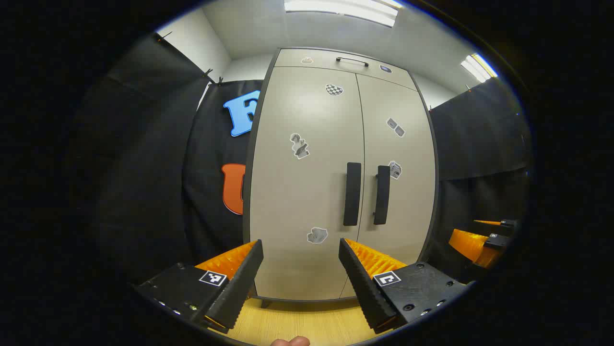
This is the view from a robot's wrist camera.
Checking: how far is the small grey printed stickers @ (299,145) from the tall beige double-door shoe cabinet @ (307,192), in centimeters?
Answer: ~11.6 cm
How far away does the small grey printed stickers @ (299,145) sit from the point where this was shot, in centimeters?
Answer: ~32.8 cm
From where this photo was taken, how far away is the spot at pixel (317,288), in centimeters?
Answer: ~30.7 cm
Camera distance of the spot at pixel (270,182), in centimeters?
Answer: ~31.8 cm
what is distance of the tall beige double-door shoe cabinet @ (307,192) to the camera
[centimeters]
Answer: ~32.2 cm
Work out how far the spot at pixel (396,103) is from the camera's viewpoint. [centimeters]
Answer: ~35.1 cm
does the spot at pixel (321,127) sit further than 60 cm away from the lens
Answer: no
